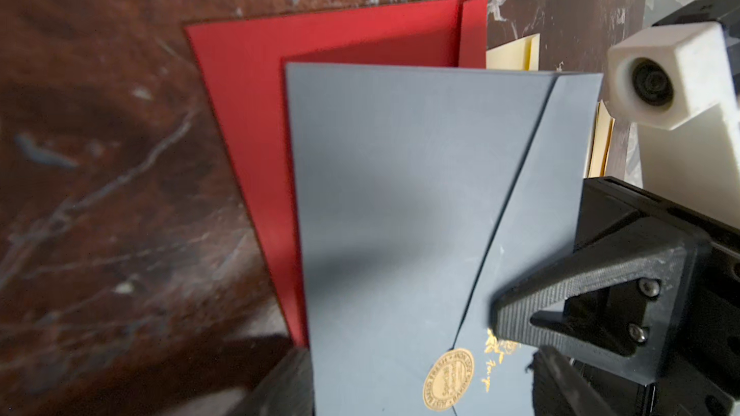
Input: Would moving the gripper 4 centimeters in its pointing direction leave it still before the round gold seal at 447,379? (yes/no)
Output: no
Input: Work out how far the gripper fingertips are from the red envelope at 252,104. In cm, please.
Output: That's about 7.7 centimeters.
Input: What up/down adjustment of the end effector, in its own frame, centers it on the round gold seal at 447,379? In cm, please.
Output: It's 4.1 centimeters down in the gripper's frame.
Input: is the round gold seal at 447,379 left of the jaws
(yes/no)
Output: no
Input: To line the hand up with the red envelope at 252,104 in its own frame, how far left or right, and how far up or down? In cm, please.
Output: It's 3.8 centimeters left and 6.5 centimeters up.
